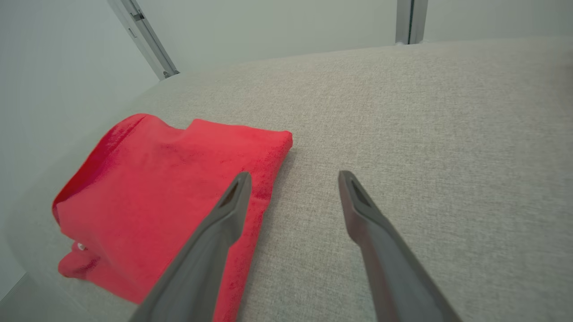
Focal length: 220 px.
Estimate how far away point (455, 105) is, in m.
0.21
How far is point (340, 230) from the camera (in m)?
0.16
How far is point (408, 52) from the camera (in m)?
0.32
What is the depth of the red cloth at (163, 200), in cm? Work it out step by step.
True size ≈ 15.6 cm
Opposite edges: (131, 300), (187, 128)
Size in pixels = sqrt((187 - 131)^2 + (300 - 128)^2) = 181 px
Depth = focal length * true size / size in pixels = 220 * 15.6 / 181 = 19.0 cm
